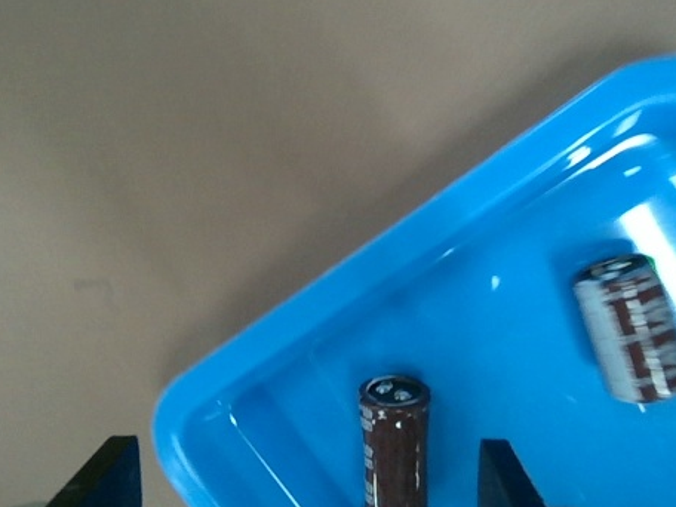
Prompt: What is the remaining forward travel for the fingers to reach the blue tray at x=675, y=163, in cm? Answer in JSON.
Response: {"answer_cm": 4.7}

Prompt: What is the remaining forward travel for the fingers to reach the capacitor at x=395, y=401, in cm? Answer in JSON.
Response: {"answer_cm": 5.7}

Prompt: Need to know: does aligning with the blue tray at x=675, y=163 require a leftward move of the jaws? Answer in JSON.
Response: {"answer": false}

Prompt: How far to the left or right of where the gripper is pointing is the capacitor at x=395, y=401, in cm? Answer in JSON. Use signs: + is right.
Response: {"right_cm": 2.9}

